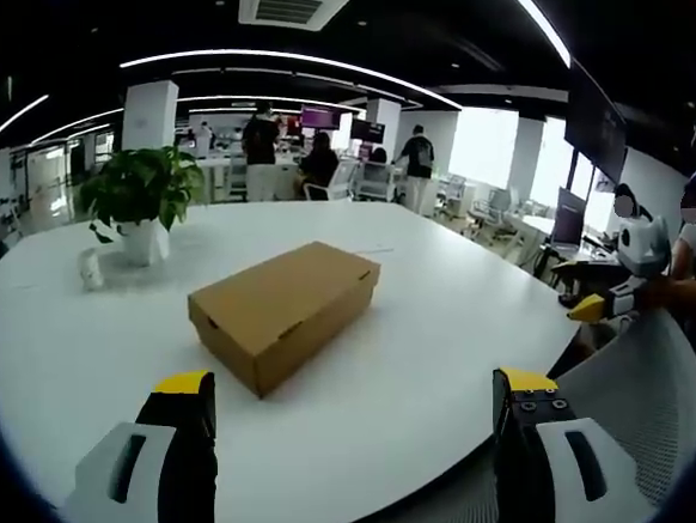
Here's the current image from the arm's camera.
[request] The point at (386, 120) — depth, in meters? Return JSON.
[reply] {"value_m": 6.02}
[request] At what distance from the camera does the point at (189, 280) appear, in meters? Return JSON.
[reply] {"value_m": 0.48}
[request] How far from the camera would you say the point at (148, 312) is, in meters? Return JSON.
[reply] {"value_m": 0.36}
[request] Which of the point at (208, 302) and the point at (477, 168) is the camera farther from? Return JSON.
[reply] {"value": "point at (477, 168)"}
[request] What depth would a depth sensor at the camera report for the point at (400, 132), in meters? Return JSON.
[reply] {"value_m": 6.46}
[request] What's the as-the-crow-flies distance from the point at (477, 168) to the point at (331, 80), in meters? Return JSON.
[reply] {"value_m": 3.91}
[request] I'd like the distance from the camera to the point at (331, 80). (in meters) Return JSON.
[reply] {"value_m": 4.81}
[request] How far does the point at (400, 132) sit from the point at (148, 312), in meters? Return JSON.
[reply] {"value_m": 7.41}
